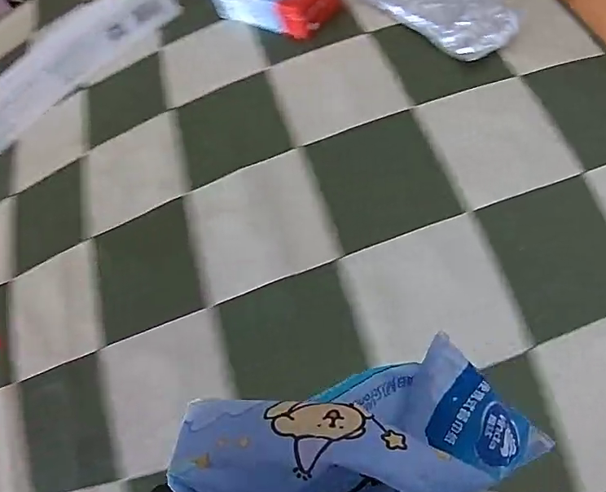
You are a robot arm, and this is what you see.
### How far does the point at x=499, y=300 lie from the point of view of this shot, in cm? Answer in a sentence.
The camera sees the point at x=499, y=300 at a depth of 24.1 cm.

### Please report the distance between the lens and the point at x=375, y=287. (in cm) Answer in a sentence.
The camera is separated from the point at x=375, y=287 by 26.0 cm.

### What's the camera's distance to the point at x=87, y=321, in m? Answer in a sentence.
Along the camera's viewing axis, the point at x=87, y=321 is 0.294 m out.

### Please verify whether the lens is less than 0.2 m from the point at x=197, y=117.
No.

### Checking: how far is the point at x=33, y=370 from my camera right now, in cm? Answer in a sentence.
The distance from the camera to the point at x=33, y=370 is 28.9 cm.

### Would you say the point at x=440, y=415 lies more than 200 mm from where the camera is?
No.

